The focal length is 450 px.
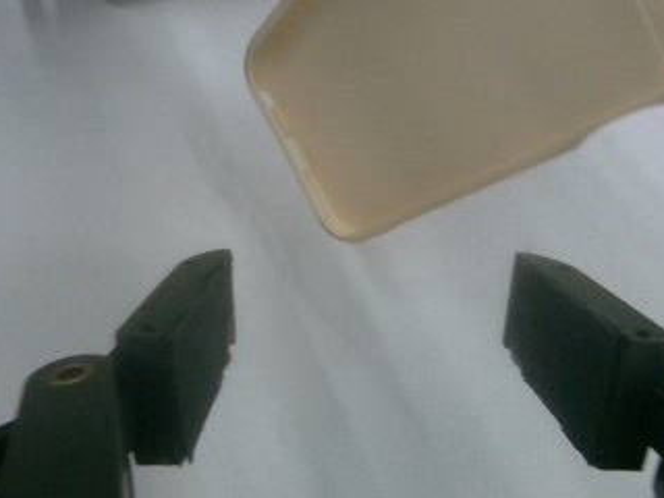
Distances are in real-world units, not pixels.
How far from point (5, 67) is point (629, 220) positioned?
1.118ft

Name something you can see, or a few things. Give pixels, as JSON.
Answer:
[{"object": "phone case", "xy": [469, 115]}]

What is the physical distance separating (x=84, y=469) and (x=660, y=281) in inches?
10.03

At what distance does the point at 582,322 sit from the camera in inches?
3.03

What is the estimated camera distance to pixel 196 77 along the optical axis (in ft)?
0.817

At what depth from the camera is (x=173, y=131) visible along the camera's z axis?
0.230 meters

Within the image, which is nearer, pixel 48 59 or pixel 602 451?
pixel 602 451

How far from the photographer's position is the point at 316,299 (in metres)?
0.196

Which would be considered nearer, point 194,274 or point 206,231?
point 194,274

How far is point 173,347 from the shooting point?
6.6 centimetres

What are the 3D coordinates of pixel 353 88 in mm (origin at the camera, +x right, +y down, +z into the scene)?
(7, -53, 149)

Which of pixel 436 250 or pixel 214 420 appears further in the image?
pixel 436 250

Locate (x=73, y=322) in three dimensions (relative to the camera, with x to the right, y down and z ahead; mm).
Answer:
(-104, 30, 179)

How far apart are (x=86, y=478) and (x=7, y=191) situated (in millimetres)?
203

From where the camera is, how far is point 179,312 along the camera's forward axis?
7.3 centimetres

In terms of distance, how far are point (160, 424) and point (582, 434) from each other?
0.069 metres

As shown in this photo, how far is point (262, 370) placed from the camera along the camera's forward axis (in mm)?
179

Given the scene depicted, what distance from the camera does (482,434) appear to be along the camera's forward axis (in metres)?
0.177
